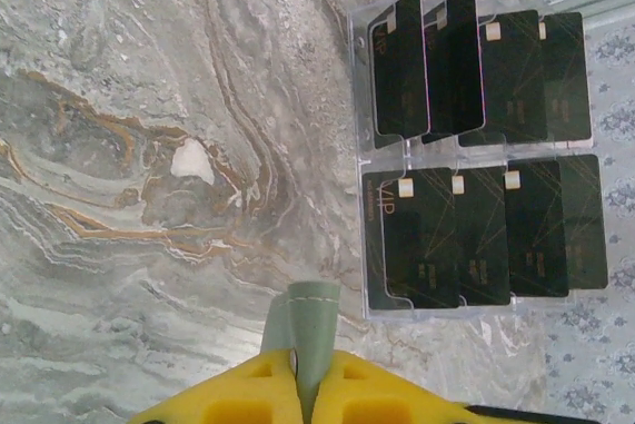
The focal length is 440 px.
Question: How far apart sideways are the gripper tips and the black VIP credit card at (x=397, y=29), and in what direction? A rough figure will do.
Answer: right by 55 mm

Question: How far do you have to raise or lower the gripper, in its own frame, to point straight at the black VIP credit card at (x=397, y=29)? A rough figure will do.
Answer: up by 59 mm

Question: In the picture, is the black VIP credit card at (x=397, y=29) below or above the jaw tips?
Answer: above

